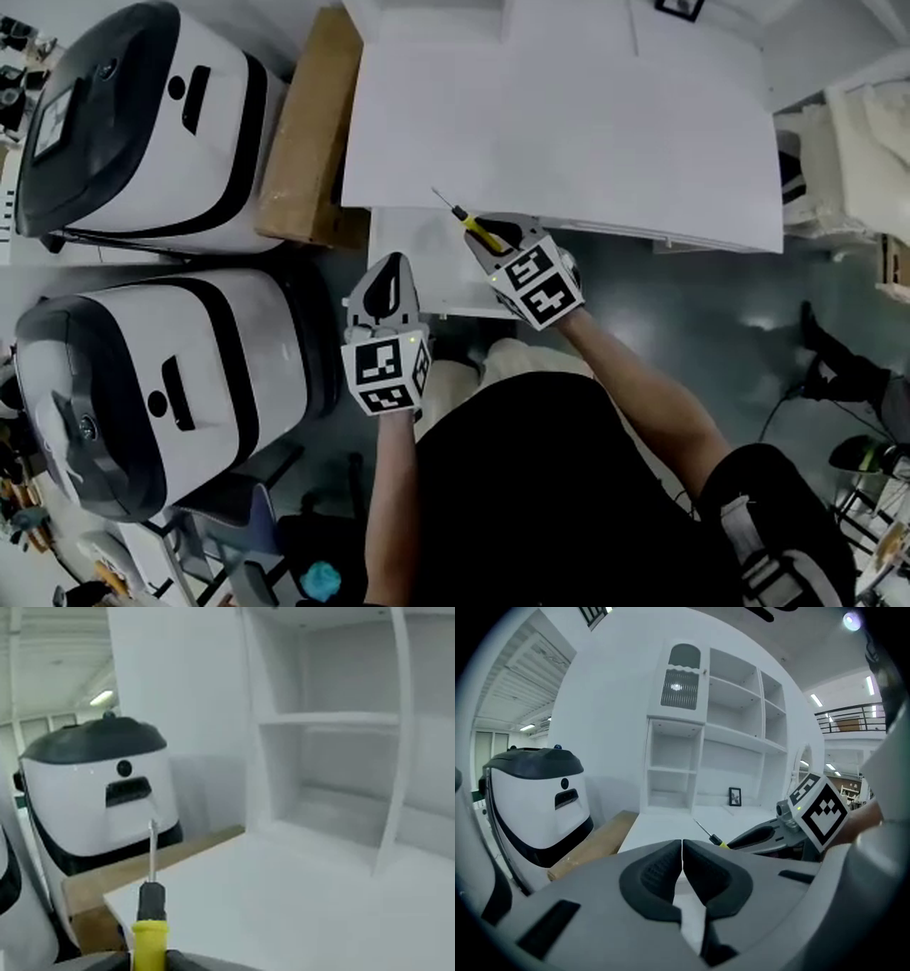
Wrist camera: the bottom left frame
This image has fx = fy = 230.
I'm trying to tell which is farther from the camera, the point at 123,840 or the point at 27,638. point at 27,638
Is the point at 17,866 less than 100 cm from the camera? Write 1 for yes and 0 for no. 1
I need to know: is the point at 147,660 over 50 cm from the camera? Write 1 for yes and 0 for no. 1
Between the point at 316,732 and the point at 126,677, what's the distance, in cm? No need to be exact. Number only. 117
Tell me the distance between the camera and the point at 45,745. Answer in cm. No need to be exact. Number only. 58
The point at 126,677 farther than the point at 316,732 by, in cm? No need to be exact. Number only. 62
What's the 3D distance the point at 17,866 to the point at 45,745, in cm? No need to be exact. Number only. 44
